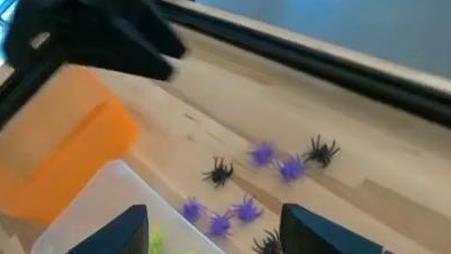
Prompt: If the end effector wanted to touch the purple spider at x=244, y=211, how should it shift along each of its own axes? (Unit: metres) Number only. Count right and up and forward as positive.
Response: 0.044, -0.114, 0.210

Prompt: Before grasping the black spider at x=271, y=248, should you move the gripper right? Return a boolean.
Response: true

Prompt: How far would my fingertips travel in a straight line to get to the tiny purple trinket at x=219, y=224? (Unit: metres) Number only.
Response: 0.246

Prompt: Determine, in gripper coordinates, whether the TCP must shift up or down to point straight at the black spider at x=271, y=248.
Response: down

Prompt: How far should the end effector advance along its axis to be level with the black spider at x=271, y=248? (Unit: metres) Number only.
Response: 0.173

